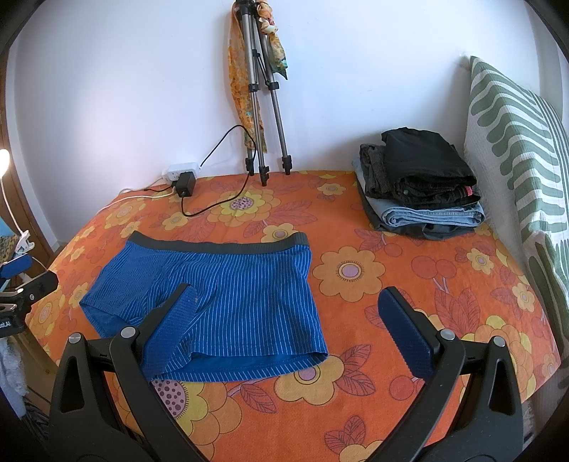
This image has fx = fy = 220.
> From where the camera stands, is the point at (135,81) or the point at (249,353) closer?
the point at (249,353)
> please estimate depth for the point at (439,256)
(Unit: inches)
11.6 inches
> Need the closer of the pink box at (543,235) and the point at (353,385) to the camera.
I'd need a view that shows the pink box, and this one doesn't.
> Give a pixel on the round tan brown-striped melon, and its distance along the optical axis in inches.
This photo doesn't show any round tan brown-striped melon.
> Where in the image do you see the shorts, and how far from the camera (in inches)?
(227,291), 10.7 inches
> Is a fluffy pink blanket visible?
no
